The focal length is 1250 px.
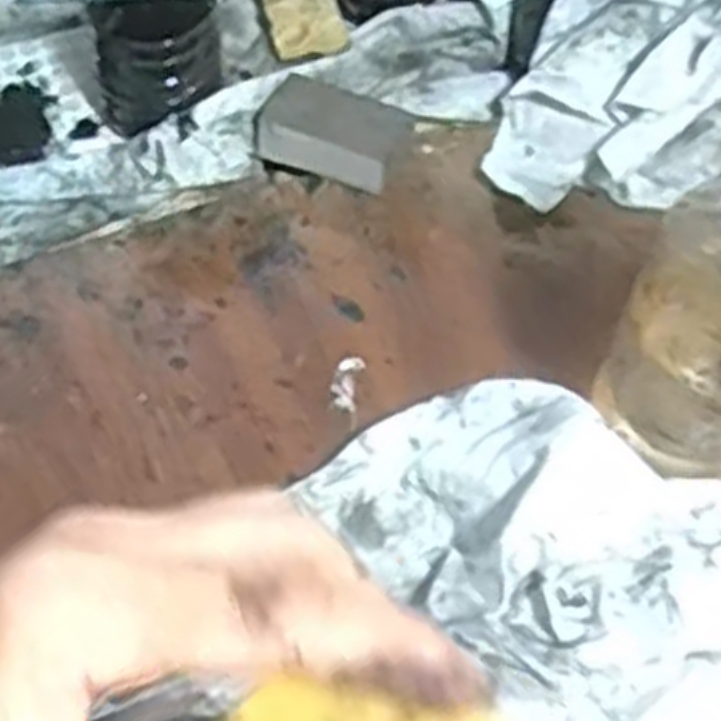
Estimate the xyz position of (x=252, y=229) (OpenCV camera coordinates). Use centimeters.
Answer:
(-5.1, -6.2, 59.1)

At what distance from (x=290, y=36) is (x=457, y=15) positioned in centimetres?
8.9

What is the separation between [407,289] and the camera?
1.884 feet

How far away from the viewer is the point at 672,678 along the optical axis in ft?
1.478

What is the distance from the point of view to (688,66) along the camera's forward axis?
1.891 feet

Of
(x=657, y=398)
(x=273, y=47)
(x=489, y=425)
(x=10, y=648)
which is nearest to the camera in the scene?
(x=10, y=648)

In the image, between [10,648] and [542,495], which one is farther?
[542,495]

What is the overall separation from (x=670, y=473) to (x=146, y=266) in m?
0.249

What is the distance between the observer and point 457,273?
1.902 feet

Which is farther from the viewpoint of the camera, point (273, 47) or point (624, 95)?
point (273, 47)

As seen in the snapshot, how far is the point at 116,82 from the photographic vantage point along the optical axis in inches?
22.97

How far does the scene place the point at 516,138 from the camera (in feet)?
2.029

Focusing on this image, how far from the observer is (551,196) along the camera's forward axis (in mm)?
601

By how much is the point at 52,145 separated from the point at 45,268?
87 millimetres

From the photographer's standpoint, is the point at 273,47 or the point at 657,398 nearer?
the point at 657,398

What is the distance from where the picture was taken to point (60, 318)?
0.561 m

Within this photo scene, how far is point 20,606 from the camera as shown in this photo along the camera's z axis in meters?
0.229

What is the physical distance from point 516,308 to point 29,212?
24.0 cm

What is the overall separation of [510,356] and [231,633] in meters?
0.357

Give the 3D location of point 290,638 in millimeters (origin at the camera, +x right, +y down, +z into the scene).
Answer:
(-13, 49, 227)

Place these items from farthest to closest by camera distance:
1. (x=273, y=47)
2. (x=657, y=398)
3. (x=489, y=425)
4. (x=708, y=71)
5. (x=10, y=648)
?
(x=273, y=47), (x=708, y=71), (x=489, y=425), (x=657, y=398), (x=10, y=648)

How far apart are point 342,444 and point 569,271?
138 millimetres

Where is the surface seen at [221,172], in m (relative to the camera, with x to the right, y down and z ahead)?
(-0.068, -0.093, 0.612)
